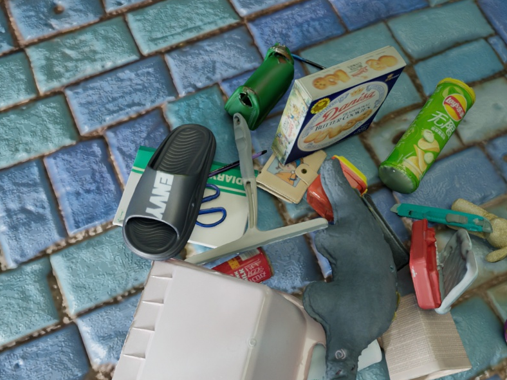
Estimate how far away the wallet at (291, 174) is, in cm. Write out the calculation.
Endpoints: (322, 150), (287, 202)
Physical size ≈ 10.5 cm
Size in pixels = √((322 - 287)² + (202 - 150)²) = 63 px
Focal length ≈ 590 px
Distance from the camera = focal length · physical size / size in pixels = 590 · 10.5 / 63 = 98.3 cm
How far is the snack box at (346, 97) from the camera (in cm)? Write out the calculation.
Endpoints: (279, 161), (398, 52)
Physical size ≈ 25.5 cm
Size in pixels = √((398 - 279)² + (161 - 52)²) = 161 px
Distance from the camera = focal length · physical size / size in pixels = 590 · 25.5 / 161 = 93.4 cm
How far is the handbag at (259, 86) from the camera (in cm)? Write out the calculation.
Endpoints: (286, 46), (231, 116)
Physical size ≈ 15.0 cm
Size in pixels = √((286 - 231)² + (116 - 46)²) = 89 px
Distance from the camera = focal length · physical size / size in pixels = 590 · 15.0 / 89 = 99.4 cm
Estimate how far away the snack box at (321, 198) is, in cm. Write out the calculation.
Endpoints: (356, 166), (315, 211)
Physical size ≈ 9.6 cm
Size in pixels = √((356 - 315)² + (211 - 166)²) = 61 px
Distance from the camera = focal length · physical size / size in pixels = 590 · 9.6 / 61 = 92.9 cm
